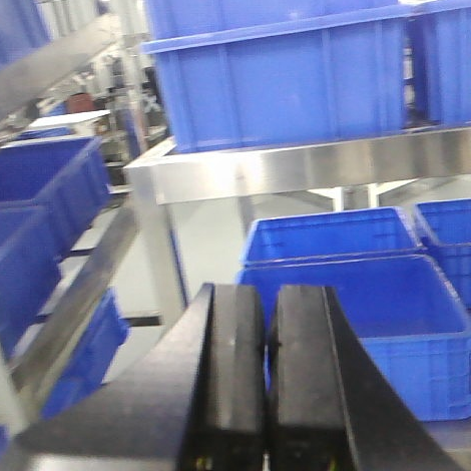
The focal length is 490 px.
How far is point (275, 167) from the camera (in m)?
0.649
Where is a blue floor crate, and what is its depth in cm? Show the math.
Pixel: (319, 79)
Endpoints: (164, 103), (402, 68)
Apparent span = √((402 - 164)² + (103 - 68)²) = 241 px
Real span ≈ 32.1 cm
Depth = focal length · real span / apparent span = 490 · 32.1 / 241 = 65.3 cm
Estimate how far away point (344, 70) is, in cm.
64.5
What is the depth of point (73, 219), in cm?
116.0
